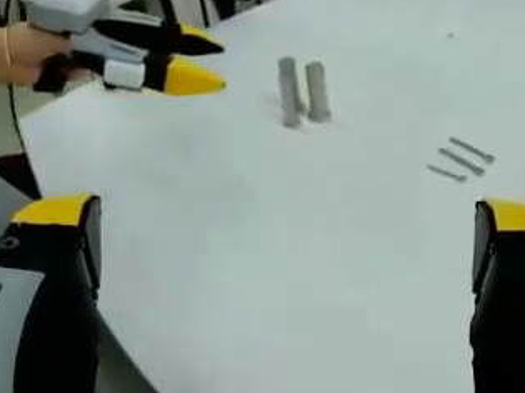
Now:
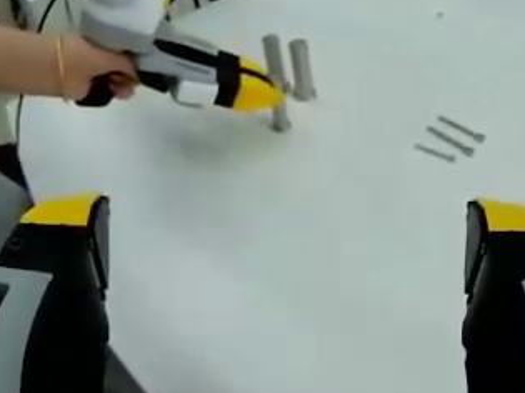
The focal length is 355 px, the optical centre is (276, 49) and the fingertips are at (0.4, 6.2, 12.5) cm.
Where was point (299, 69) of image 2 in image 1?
[314, 91]
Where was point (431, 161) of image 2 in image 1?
[442, 181]
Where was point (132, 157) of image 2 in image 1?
[142, 168]
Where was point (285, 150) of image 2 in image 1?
[301, 169]
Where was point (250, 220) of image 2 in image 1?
[265, 235]
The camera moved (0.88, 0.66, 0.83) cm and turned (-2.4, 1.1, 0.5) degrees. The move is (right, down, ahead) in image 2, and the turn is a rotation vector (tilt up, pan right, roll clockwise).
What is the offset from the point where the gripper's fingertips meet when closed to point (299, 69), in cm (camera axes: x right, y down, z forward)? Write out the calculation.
In image 1: (314, 91)
Lens distortion: small
Without the rotation = (314, 91) rotated by (2.4, -1.1, -0.5) degrees = (307, 76)
Disparity in x = 307 − 299 = 8 px, too small to triangulate
Depth by eye ≈ 36.6 cm
Right of the camera = (x − centre x) × depth ÷ focal length = (299 − 276) × 36.6 ÷ 355 = 2.4 cm
Down from the camera = (y − centre y) × depth ÷ focal length = (69 − 49) × 36.6 ÷ 355 = 2.1 cm
From the fingertips = (right, down, depth) − fingertips = (2.4, 2.1, 36.6) − (0.4, 6.2, 12.5) = (2.0, -4.1, 24.1) cm
Between the fingers? no
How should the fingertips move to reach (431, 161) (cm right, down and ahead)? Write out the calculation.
In image 1: (442, 181)
Lens distortion: too large to triangulate
Depth by eye ≈ 26.4 cm
Right of the camera ≈ 12.8 cm
Down from the camera ≈ 9.3 cm
From the fingertips = (right, down, depth) − fingertips = (12.8, 9.3, 26.4) − (0.4, 6.2, 12.5) = (12.4, 3.1, 13.9) cm
Between the fingers? no
